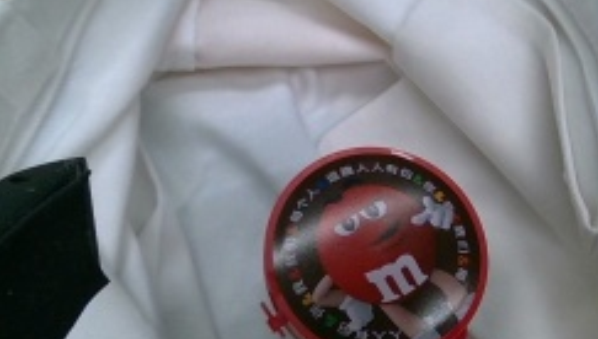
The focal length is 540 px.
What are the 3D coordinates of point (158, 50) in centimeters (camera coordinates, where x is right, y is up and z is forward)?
(-5.7, 4.9, 22.1)

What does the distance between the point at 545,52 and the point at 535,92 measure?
0.063ft

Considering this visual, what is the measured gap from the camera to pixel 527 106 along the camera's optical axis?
0.690 feet

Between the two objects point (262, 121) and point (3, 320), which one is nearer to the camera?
point (3, 320)

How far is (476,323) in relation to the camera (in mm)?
202

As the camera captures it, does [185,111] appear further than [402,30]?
Yes

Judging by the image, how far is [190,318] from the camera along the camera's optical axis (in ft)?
0.714

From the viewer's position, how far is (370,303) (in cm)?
14.2

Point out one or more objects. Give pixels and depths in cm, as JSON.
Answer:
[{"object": "red candy tub", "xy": [372, 256], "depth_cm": 14.7}]

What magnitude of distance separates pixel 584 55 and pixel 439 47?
5.5 cm

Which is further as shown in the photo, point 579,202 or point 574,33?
point 574,33

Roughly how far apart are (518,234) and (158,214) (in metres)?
0.152

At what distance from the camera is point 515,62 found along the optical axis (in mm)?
218

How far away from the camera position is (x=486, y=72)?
21.6 centimetres

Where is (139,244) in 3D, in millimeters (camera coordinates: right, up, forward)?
(-63, -30, 213)

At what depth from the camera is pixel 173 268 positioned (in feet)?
0.728

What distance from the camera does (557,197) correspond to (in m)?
0.204

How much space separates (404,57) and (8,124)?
15.2cm
